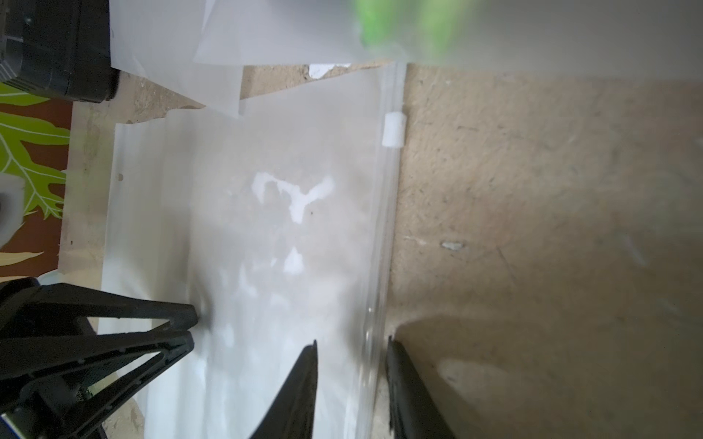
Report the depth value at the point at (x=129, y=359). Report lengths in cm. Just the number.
14.6

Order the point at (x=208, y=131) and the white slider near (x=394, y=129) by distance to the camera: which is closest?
white slider near (x=394, y=129)

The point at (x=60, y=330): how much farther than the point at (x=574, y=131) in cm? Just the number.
7.4

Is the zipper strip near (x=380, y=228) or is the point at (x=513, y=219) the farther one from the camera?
zipper strip near (x=380, y=228)

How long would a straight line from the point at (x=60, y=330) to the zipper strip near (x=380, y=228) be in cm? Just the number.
19.6

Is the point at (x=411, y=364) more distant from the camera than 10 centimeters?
No.

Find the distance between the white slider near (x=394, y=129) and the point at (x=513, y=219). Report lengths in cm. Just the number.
5.2

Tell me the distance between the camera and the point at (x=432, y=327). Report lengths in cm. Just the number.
9.1

